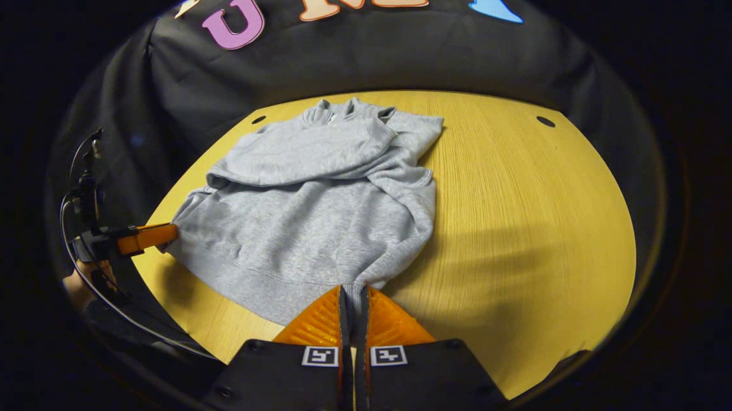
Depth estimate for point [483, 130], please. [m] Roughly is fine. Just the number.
0.33
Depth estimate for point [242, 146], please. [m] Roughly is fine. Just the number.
0.38
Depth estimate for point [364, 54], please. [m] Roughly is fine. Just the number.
0.45
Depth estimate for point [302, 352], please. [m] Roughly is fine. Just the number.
0.06
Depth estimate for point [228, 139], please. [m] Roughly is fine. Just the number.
0.52
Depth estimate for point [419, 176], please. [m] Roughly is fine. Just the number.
0.24
